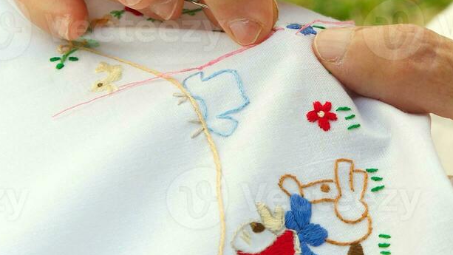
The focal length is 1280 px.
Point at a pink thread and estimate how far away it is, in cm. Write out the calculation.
Position in the image: (186, 69)
Edges: (52, 116), (352, 21)
Size in the image = √((352 − 52)² + (116 − 21)²) = 315 px
True size ≈ 9.8 cm
Depth = focal length × true size / size in the image = 1280 × 9.8 / 315 = 39.8 cm
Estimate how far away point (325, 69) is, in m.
0.372
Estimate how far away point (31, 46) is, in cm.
39.1
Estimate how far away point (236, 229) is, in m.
0.344
